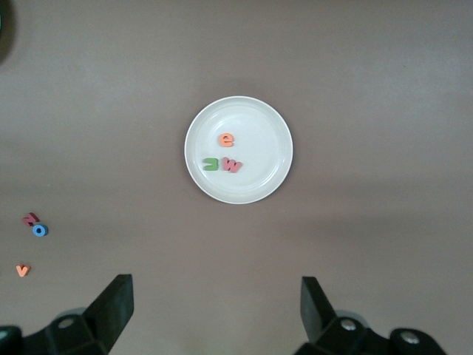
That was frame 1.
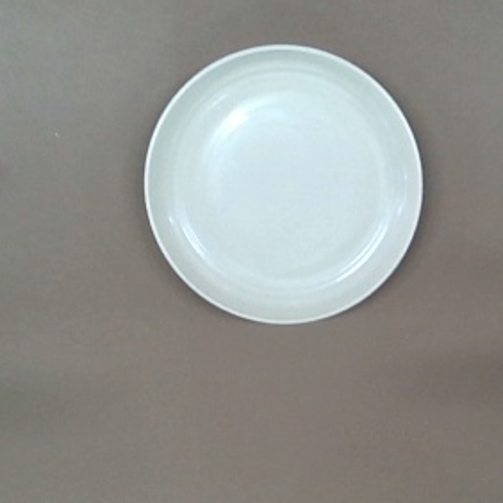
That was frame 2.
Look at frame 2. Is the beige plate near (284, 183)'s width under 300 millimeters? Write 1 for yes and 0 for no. 1
